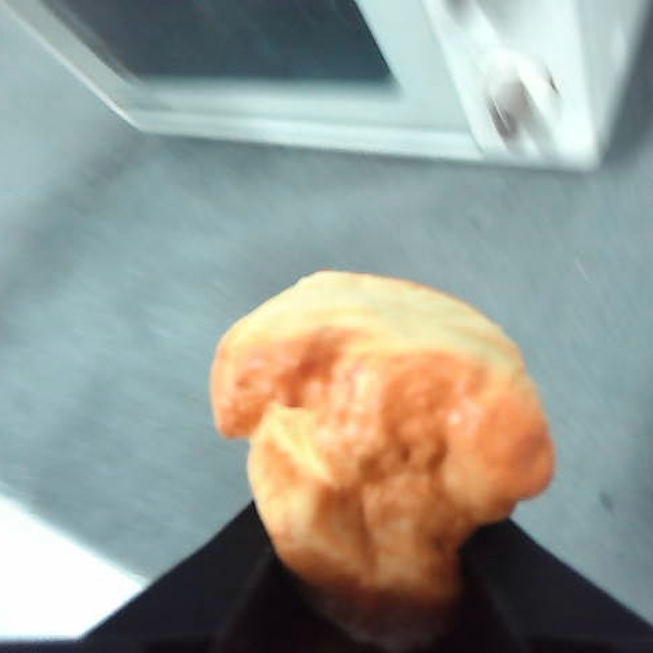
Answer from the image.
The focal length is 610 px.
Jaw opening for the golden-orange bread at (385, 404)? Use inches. 1.7
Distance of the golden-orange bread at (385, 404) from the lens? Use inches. 3.0
